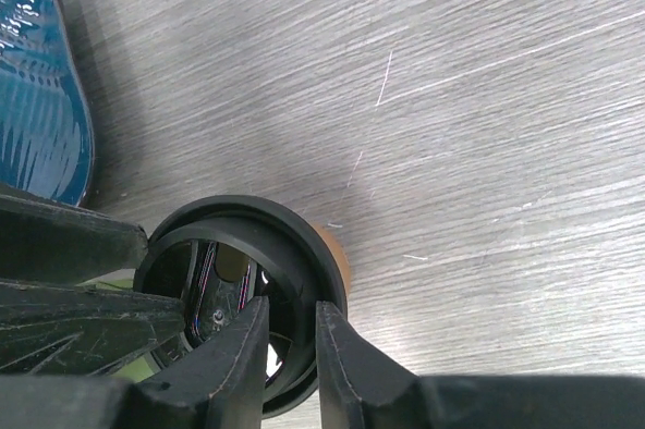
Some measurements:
<question>Is the blue dish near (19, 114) leftwards compared to the claw? Write 1 for yes and 0 for no.</question>
<answer>1</answer>
<question>How far ahead of the fingertips, in the direction they point, is the blue dish?</question>
<answer>173 mm</answer>
